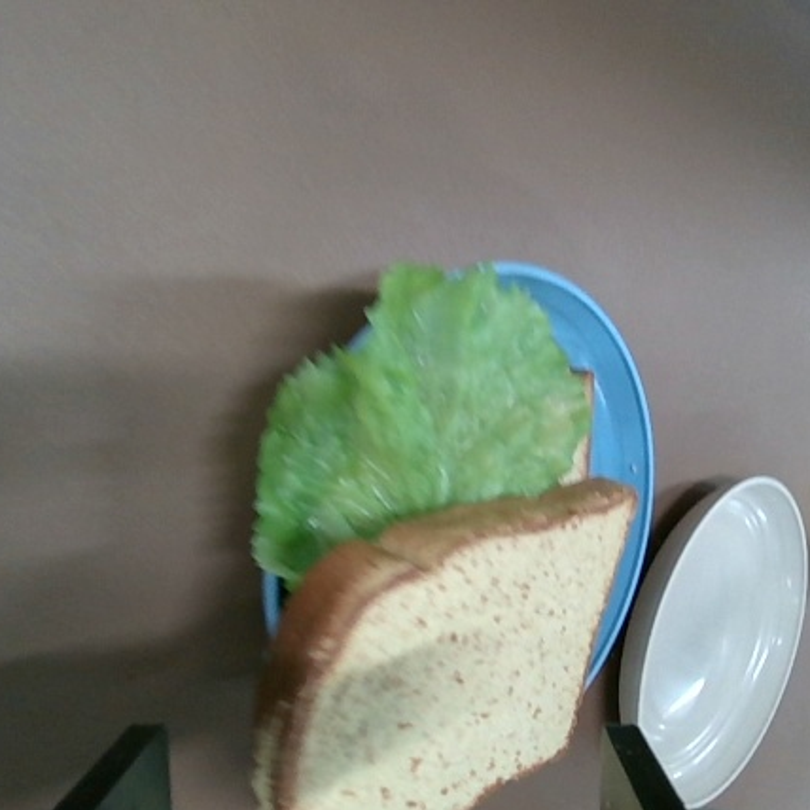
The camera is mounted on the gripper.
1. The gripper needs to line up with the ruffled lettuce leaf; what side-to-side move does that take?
right: 18 mm
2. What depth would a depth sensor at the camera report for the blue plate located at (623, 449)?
~341 mm
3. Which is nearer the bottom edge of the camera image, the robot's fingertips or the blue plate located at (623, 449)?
the robot's fingertips
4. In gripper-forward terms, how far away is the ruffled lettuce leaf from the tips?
~63 mm
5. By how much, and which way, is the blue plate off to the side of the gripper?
right: 98 mm
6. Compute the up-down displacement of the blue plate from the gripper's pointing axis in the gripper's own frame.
up: 53 mm
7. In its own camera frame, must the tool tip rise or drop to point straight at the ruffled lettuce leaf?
up
